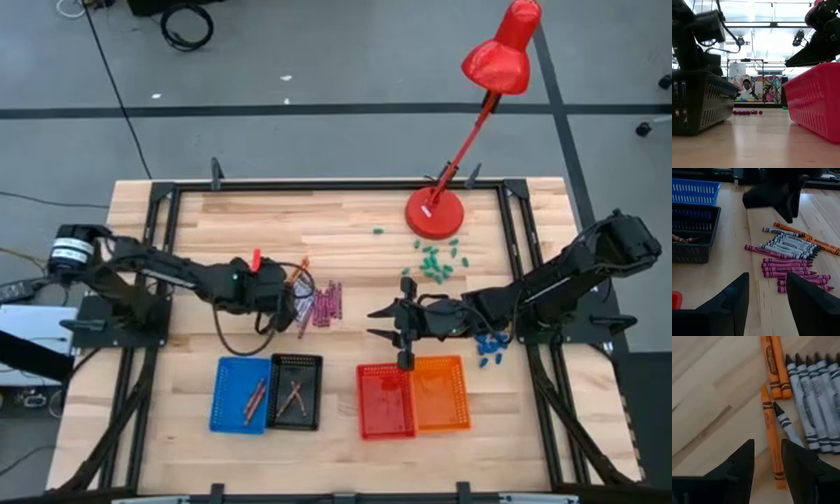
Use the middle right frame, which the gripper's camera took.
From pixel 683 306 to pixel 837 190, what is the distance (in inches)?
24.96

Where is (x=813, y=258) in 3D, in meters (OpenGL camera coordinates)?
(0.109, -0.013, -0.290)

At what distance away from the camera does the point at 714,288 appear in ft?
0.723

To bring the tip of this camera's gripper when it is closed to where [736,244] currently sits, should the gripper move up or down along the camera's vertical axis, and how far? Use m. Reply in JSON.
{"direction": "up", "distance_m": 0.033}

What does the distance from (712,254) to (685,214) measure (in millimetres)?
94

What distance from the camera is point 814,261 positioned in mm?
285

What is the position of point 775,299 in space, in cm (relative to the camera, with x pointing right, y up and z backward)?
(2.8, -6.9, -21.8)

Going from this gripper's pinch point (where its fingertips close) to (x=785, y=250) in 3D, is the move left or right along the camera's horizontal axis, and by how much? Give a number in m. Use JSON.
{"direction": "right", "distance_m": 0.046}

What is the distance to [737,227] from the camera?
33.4 centimetres

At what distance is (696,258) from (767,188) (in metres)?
0.153

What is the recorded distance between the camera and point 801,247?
0.299 meters

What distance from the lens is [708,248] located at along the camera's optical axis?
217mm

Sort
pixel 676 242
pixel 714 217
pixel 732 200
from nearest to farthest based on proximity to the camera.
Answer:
pixel 676 242 → pixel 714 217 → pixel 732 200

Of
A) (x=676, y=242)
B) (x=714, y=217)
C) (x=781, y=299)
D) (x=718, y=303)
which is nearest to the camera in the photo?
(x=718, y=303)

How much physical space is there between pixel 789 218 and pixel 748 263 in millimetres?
132

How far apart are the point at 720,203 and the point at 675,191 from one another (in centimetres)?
11.0

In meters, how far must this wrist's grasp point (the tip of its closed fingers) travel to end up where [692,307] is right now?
0.137

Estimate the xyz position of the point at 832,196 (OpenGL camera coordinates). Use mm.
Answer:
(263, 191, -527)

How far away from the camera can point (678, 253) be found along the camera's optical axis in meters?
0.225

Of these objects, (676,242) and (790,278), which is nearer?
(790,278)

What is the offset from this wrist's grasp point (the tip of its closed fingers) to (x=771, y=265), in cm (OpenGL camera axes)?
(1.7, -0.4, -14.7)

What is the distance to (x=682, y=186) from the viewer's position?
356 millimetres

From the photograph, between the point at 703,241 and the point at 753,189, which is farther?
the point at 703,241

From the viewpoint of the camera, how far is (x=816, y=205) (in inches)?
18.16

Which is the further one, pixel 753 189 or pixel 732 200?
pixel 732 200

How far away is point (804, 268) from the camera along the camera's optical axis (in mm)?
261

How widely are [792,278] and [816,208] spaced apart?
1.353 feet
